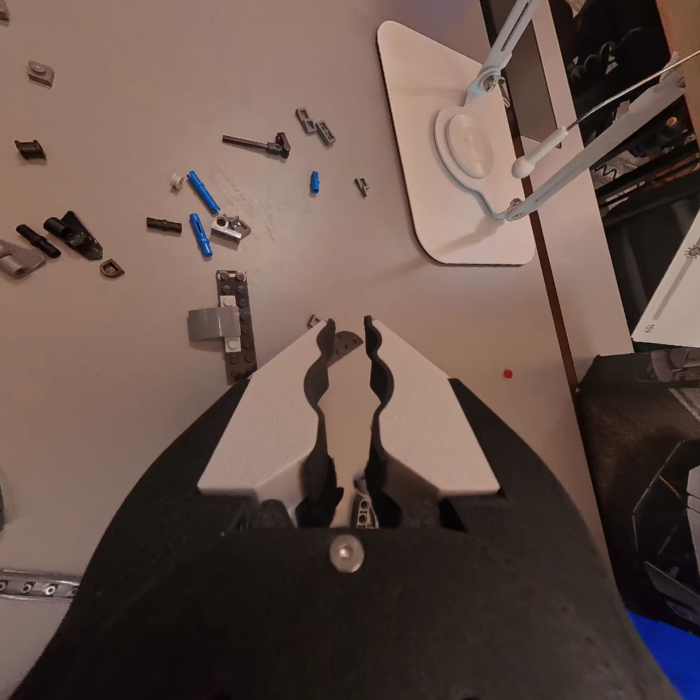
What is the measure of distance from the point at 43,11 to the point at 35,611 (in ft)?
0.923

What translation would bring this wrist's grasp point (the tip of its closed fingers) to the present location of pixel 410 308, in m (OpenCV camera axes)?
(0.047, -0.018, 0.081)

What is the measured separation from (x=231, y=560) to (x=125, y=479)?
0.128m

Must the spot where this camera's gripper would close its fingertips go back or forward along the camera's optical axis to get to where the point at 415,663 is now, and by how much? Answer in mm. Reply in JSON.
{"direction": "back", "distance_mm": 114}

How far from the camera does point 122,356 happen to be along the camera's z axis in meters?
0.145

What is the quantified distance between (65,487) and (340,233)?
206 mm

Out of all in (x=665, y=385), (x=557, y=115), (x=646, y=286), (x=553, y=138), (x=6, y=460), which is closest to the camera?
(x=6, y=460)

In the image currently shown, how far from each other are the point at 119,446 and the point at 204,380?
0.154 ft

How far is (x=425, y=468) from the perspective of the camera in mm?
68

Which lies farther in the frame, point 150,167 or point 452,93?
point 452,93

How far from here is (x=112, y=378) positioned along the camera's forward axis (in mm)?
142

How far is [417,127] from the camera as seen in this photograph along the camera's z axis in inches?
10.28

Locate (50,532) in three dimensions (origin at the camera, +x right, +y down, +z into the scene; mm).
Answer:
(-127, 77, 125)

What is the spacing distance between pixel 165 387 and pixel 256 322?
5.9 centimetres

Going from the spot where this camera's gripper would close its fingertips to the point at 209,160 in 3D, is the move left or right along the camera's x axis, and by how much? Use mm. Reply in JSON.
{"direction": "left", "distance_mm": 86}

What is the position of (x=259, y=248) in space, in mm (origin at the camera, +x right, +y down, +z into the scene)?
(-57, -64, 184)

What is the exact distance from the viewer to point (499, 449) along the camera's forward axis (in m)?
0.072

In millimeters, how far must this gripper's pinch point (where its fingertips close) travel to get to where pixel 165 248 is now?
110

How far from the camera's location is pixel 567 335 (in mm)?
332

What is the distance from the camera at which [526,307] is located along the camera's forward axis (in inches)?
11.99

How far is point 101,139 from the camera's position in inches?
6.04

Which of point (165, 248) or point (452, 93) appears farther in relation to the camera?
point (452, 93)

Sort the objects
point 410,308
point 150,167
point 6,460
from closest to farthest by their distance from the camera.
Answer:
point 6,460
point 150,167
point 410,308

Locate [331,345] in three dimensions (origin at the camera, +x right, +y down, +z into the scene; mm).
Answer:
(-8, -2, 132)

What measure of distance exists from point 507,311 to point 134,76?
0.324 metres

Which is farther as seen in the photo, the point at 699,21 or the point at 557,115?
the point at 557,115

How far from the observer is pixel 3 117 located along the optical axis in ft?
0.449
